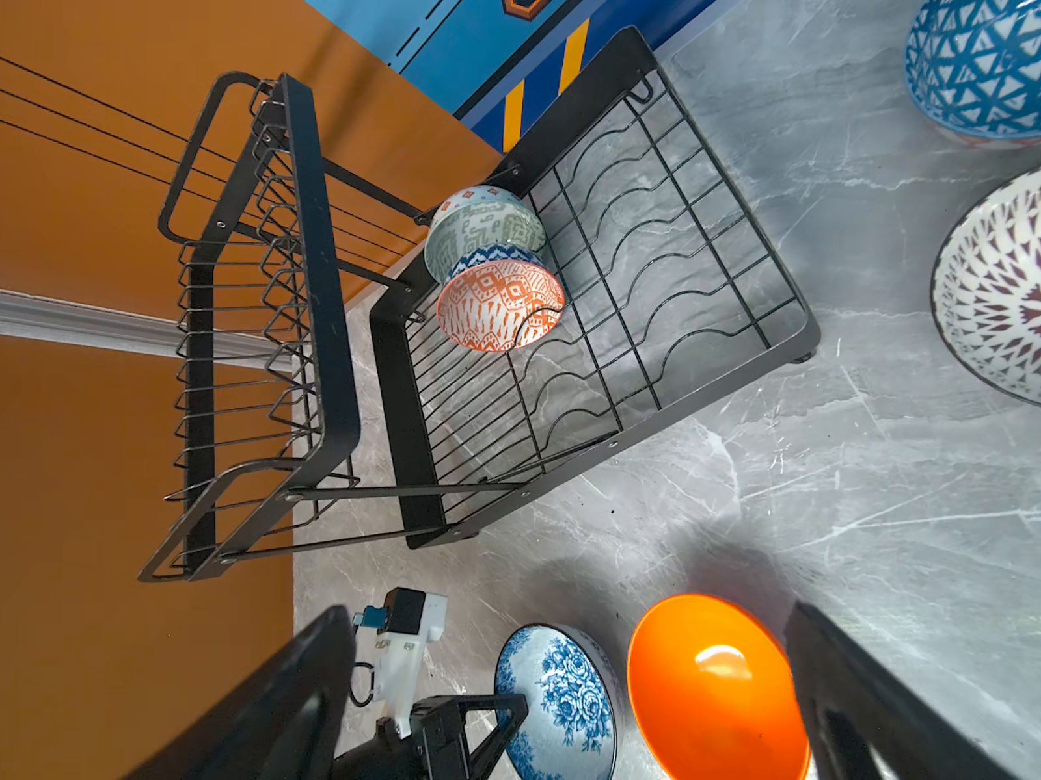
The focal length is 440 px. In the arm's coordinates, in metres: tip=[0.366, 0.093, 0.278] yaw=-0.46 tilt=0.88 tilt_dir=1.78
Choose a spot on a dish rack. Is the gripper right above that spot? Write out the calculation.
Dish rack: at (685, 315)
Where the gripper would land: (794, 515)
Error right in the picture ≈ -0.069 m
Error up in the picture ≈ 0.148 m
Picture right, in the arm's axes = (cos(yaw), sin(yaw)) = (cos(-0.46), sin(-0.46)) = (0.896, -0.444)
Picture up, in the arm's axes = (-sin(yaw), cos(yaw)) = (0.444, 0.896)
Move = error right * picture right + error up * picture up = -0.069 * (0.896, -0.444) + 0.148 * (0.444, 0.896) = (0.004, 0.163) m
New position = tip + move = (0.366, 0.093) + (0.004, 0.163) = (0.370, 0.256) m
Distance to move = sqrt(0.004^2 + 0.163^2) = 0.163 m
Lined up (within 0.02 m)? 0.163 >= 0.02, so no
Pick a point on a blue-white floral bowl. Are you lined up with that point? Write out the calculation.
Blue-white floral bowl: at (555, 667)
Where the gripper would land: (794, 515)
Error right in the picture ≈ -0.191 m
Error up in the picture ≈ -0.128 m
Picture right, in the arm's axes = (cos(yaw), sin(yaw)) = (cos(-0.46), sin(-0.46)) = (0.896, -0.444)
Picture up, in the arm's axes = (-sin(yaw), cos(yaw)) = (0.444, 0.896)
Move = error right * picture right + error up * picture up = -0.191 * (0.896, -0.444) + (-0.128) * (0.444, 0.896) = (-0.228, -0.030) m
New position = tip + move = (0.366, 0.093) + (-0.228, -0.030) = (0.138, 0.063) m
Distance to move = sqrt((-0.228)^2 + (-0.030)^2) = 0.230 m
Lined up (within 0.02 m)? 0.230 >= 0.02, so no
